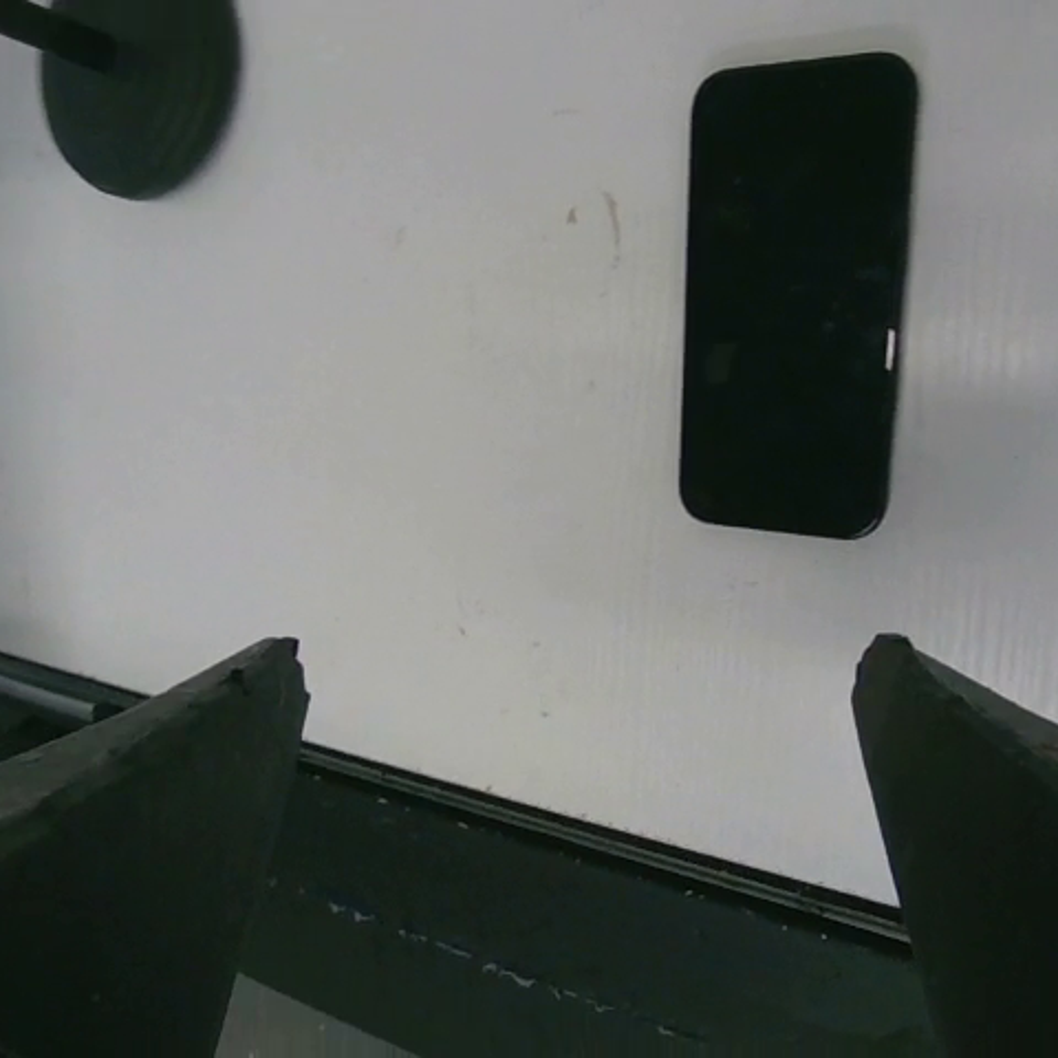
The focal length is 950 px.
I need the width of the phone.
(1) 3.5 cm
(2) 7.1 cm
(3) 14.3 cm
2
Roughly how long would you say the phone is?
(1) 22.6 cm
(2) 6.6 cm
(3) 15.0 cm
(4) 9.9 cm
3
Depth to the phone, please.
(1) 29.8 cm
(2) 15.1 cm
1
